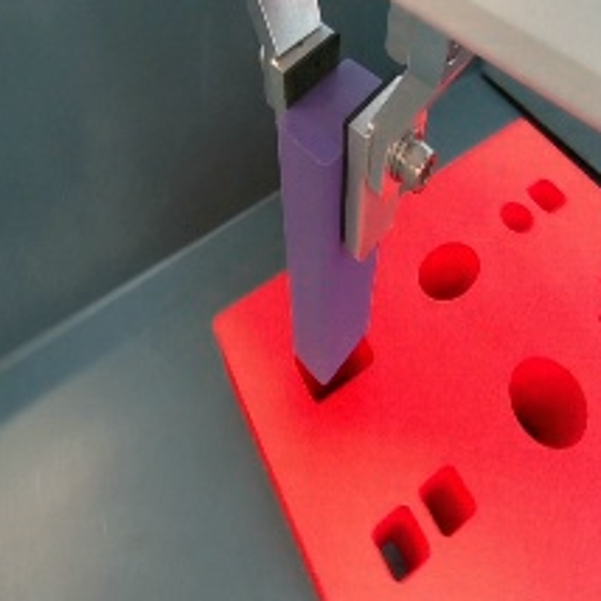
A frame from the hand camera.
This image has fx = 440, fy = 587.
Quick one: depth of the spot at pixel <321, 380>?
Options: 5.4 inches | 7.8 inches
7.8 inches
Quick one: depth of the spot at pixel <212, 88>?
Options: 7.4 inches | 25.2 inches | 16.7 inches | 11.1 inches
11.1 inches
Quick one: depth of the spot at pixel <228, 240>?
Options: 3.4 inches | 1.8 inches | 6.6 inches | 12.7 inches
12.7 inches
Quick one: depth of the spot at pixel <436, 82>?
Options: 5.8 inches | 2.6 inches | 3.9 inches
3.9 inches
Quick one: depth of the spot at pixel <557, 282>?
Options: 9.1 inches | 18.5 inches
9.1 inches
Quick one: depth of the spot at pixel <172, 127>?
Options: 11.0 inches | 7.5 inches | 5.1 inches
11.0 inches
